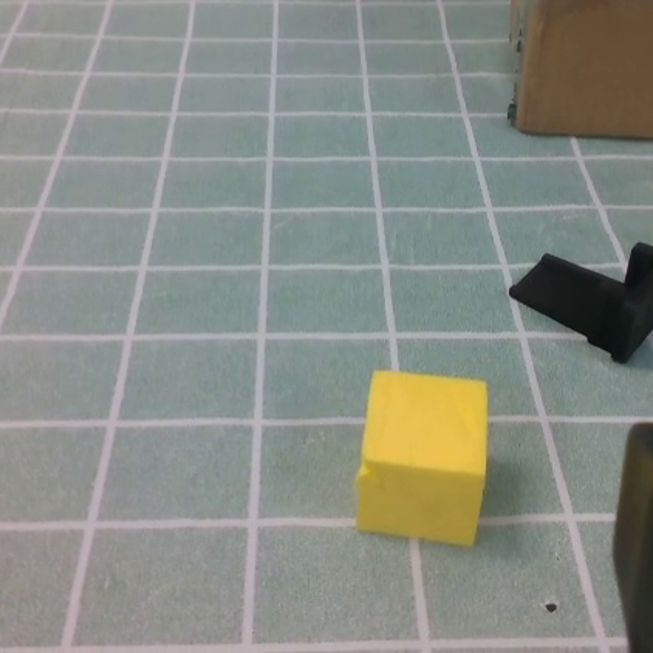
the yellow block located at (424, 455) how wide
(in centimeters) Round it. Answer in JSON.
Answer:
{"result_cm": 3}
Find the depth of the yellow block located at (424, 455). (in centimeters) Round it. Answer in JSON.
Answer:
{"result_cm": 26}
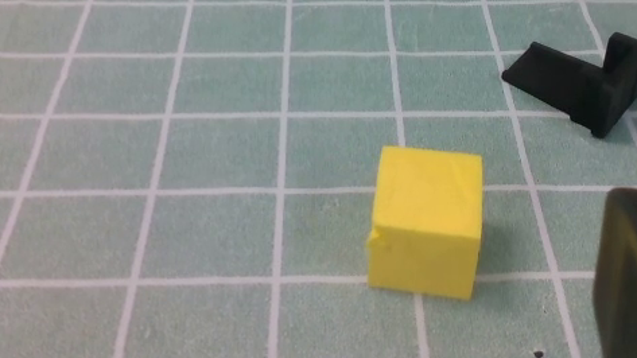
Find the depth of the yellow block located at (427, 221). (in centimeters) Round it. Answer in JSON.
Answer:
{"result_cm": 26}
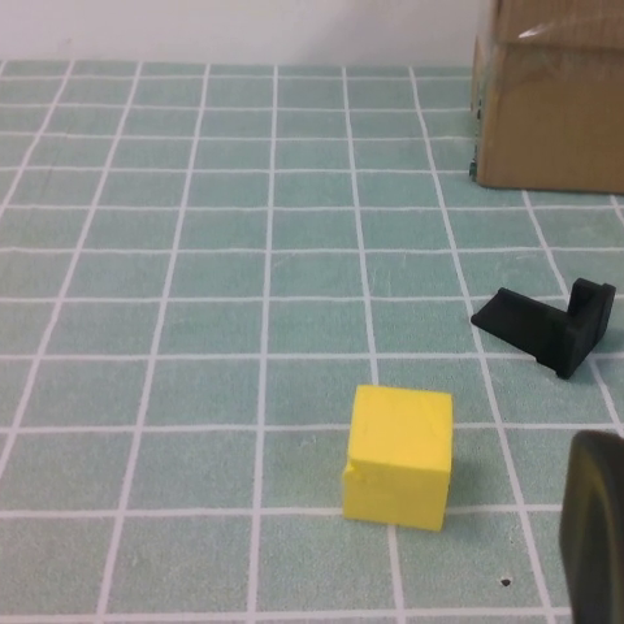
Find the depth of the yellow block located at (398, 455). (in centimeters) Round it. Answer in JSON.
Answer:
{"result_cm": 26}
